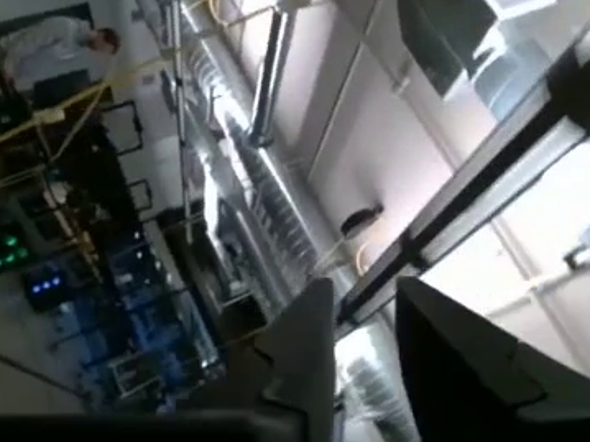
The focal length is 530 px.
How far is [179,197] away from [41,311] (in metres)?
1.738

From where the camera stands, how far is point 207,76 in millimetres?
4628

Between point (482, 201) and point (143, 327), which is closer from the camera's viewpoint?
point (482, 201)

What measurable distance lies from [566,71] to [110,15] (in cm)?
533.9

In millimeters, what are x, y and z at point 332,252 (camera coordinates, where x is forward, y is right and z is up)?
(4270, 305, -246)

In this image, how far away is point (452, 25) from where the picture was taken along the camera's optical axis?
2018 mm

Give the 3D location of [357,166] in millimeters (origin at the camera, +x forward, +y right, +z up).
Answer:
(3754, 444, 386)

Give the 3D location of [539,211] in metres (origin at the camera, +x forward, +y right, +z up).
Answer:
(2.354, 1.103, 0.045)

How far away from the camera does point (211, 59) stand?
4483 millimetres

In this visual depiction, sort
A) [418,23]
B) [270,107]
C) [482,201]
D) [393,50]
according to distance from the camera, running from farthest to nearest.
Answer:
1. [270,107]
2. [393,50]
3. [418,23]
4. [482,201]

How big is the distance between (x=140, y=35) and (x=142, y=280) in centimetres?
254.0

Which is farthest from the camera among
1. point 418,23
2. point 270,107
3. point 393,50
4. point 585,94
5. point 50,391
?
point 50,391

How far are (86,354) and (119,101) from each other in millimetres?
2449

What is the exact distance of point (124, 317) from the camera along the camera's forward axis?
17.178 ft

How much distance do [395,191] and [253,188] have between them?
179.6 centimetres

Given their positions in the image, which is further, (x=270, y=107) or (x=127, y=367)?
(x=127, y=367)

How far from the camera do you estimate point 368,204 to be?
379.1 cm

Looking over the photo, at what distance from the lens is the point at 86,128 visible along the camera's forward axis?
4.801 m

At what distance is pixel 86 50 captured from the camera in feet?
13.874

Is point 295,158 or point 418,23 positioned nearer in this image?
point 418,23

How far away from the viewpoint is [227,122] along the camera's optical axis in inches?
184.24

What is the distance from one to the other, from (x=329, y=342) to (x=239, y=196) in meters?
5.144

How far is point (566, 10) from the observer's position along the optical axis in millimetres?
1963
